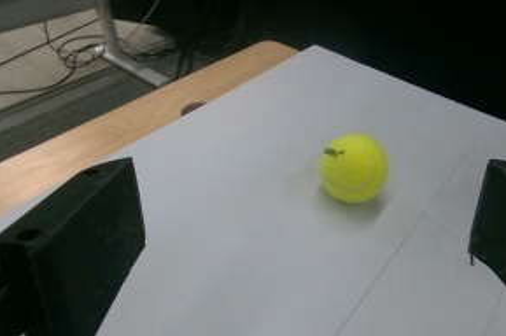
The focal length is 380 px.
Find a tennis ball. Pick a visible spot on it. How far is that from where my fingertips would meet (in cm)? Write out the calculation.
Where the fingertips would meet: pixel (299, 193), depth ≈ 10.8 cm
Tennis ball: pixel (354, 161), depth ≈ 34.4 cm
Ahead = object depth - fingertip depth = 34.4 - 10.8 = 23.6 cm
Right of the fingertips ≈ 6.0 cm
Down from the fingertips ≈ -3.9 cm
Total distance = √(ahead² + right² + down²) = √(23.6² + 6.0² + (-3.9)²) = 24.7 cm
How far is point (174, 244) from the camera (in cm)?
33.4
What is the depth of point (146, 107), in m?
0.514
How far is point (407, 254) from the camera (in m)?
0.347
